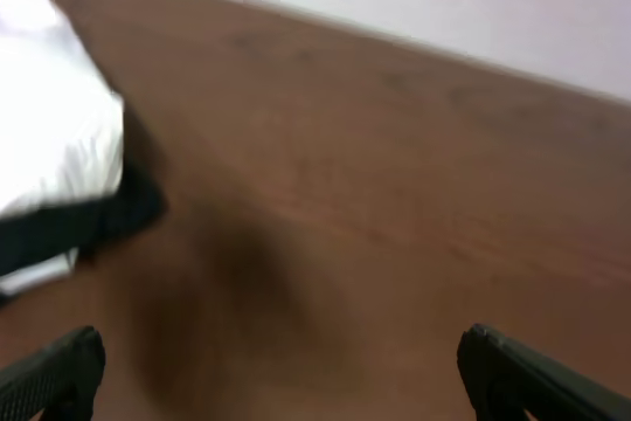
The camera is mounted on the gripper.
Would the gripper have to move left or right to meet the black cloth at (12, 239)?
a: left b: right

a

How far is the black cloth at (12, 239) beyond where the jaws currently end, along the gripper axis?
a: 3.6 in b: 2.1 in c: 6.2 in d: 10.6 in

a

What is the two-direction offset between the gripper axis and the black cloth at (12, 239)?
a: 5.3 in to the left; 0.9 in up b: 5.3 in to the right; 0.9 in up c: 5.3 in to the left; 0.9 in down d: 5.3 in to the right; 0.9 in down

c

